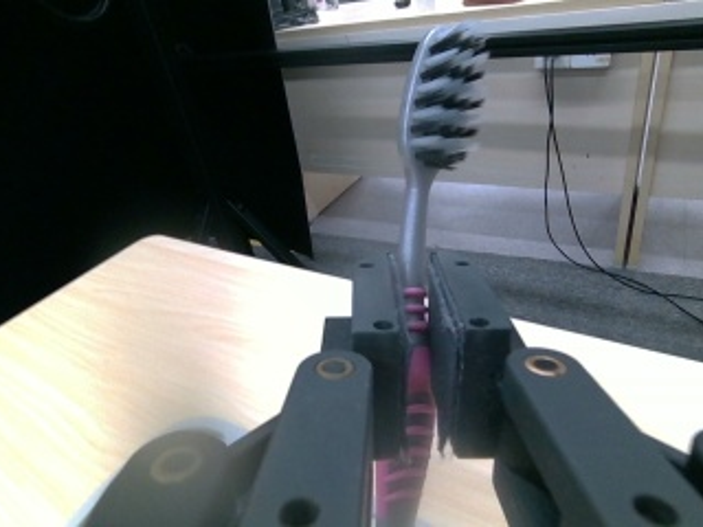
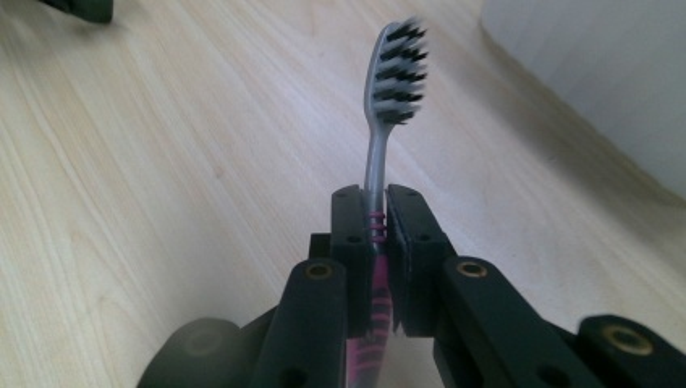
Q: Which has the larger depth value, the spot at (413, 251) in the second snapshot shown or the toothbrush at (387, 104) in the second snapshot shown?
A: The toothbrush at (387, 104) in the second snapshot shown is further.
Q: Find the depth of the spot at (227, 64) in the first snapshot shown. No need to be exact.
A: That's 1.3 m.
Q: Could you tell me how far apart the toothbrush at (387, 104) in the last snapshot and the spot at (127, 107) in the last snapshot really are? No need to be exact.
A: It comes to 0.2 m.
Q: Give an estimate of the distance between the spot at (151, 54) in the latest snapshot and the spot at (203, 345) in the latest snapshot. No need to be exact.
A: About 0.2 m apart.
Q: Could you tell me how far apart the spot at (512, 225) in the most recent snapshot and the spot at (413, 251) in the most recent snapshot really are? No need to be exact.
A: My estimate is 0.1 m.
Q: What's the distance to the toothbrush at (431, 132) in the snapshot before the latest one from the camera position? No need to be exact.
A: 0.1 m, roughly.
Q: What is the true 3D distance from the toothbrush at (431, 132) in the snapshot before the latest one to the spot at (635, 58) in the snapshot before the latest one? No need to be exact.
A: Estimated: 1.2 m.
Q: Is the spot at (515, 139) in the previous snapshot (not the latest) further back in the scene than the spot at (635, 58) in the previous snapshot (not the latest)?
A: Yep
